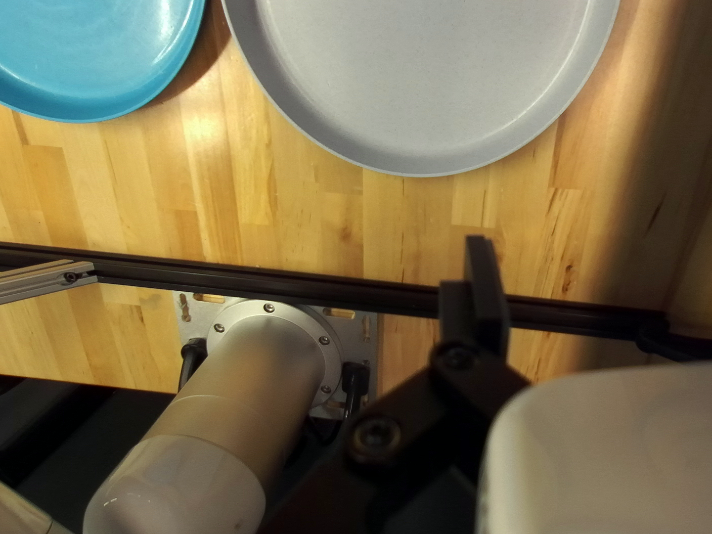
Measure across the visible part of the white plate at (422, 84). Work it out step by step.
Physical size ≈ 21.4 cm
Opposite edges: (263, 88), (580, 88)
Size in the image = 580 - 263 = 317 px
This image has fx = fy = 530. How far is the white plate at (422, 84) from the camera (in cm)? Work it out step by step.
Distance = focal length × physical size / size in the image = 530 × 21.4 / 317 = 35.8 cm
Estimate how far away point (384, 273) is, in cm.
44.3
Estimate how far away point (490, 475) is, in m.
0.07
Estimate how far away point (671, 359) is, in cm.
40.7
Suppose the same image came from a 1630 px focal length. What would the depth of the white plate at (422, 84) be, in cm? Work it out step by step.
Distance = focal length × physical size / size in the image = 1630 × 21.4 / 317 = 110.0 cm
